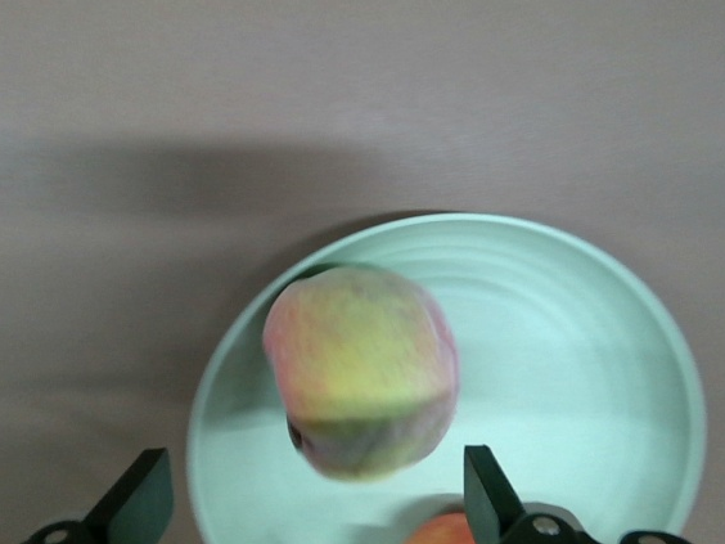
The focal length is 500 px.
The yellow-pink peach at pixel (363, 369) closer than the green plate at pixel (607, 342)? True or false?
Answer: True
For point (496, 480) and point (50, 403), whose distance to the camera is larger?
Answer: point (50, 403)
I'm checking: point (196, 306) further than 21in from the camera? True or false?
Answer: False
